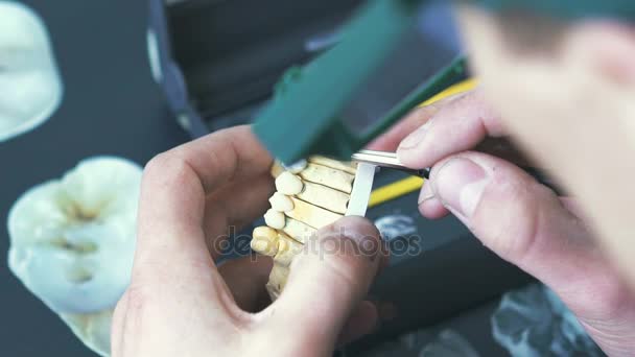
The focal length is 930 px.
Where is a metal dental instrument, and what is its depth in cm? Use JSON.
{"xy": [425, 173], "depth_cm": 26.2}
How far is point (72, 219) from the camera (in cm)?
32.0
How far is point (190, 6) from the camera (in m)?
0.322
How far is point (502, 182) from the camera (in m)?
0.231
